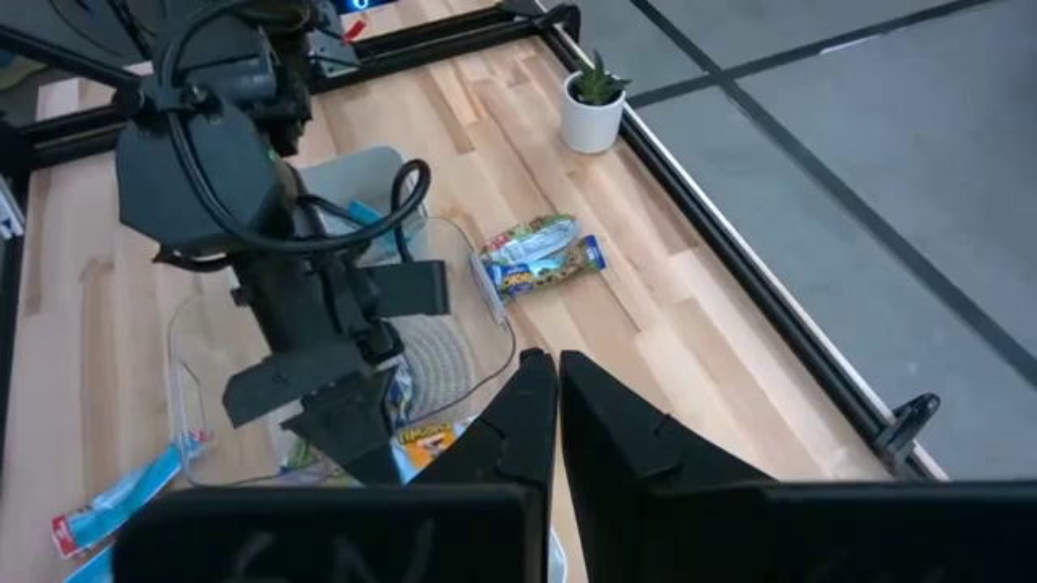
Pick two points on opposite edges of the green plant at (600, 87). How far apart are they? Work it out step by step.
True size ≈ 5.1 cm
Edges: (582, 72), (614, 99)
Size in the image = sqrt((614 - 582)^2 + (99 - 72)^2) = 42 px
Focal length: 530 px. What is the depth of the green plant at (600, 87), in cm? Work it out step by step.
Distance = focal length * true size / size in the image = 530 * 5.1 / 42 = 64.4 cm
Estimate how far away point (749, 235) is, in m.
1.665
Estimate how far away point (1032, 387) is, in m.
1.385
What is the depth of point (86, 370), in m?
0.521
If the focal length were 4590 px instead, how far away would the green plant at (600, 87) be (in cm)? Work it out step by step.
Distance = focal length * true size / size in the image = 4590 * 5.1 / 42 = 557.4 cm
